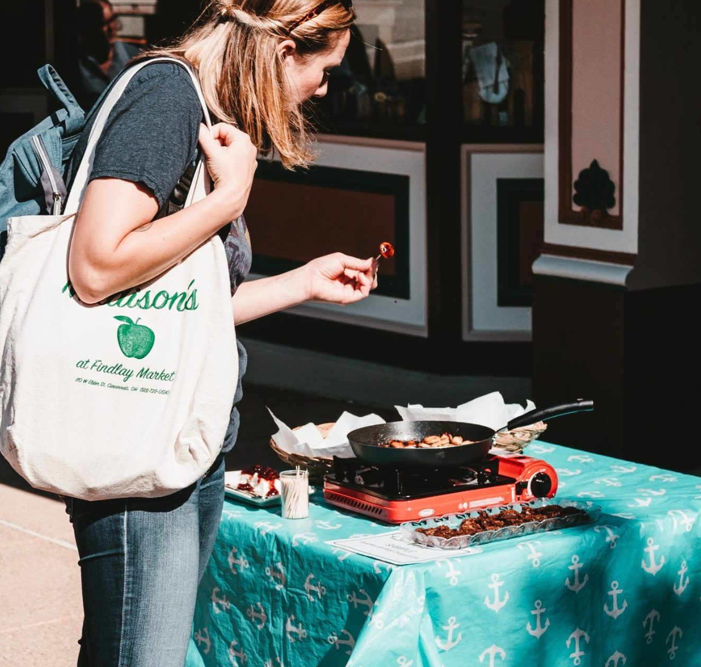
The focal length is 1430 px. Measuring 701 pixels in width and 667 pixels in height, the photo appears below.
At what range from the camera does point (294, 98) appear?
2663mm

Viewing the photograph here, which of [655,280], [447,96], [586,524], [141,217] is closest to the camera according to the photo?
[141,217]

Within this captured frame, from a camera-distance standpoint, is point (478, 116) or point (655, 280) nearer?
point (655, 280)

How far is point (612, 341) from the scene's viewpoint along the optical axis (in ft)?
21.0

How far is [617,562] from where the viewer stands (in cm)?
297

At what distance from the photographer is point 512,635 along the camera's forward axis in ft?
9.29

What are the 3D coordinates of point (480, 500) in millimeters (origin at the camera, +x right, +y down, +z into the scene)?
(276, 355, 3042)

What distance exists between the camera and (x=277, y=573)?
299cm

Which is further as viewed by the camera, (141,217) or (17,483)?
(17,483)

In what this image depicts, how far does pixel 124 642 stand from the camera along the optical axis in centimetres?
255

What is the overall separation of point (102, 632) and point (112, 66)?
27.7 feet

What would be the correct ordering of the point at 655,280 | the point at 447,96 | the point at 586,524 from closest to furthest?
1. the point at 586,524
2. the point at 655,280
3. the point at 447,96

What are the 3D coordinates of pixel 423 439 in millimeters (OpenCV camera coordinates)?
(158, 232, 3117)

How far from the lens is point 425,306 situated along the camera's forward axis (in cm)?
813

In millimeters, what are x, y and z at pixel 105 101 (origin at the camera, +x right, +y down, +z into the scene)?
(-425, -403, 2477)

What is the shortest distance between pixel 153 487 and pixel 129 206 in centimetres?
49

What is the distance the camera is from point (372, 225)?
831 cm

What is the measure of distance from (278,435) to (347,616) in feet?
2.18

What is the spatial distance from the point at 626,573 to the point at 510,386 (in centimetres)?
493

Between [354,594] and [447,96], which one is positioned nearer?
[354,594]

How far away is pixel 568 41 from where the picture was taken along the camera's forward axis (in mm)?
6480

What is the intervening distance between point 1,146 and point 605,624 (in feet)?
32.7

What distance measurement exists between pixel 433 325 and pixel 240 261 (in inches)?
213
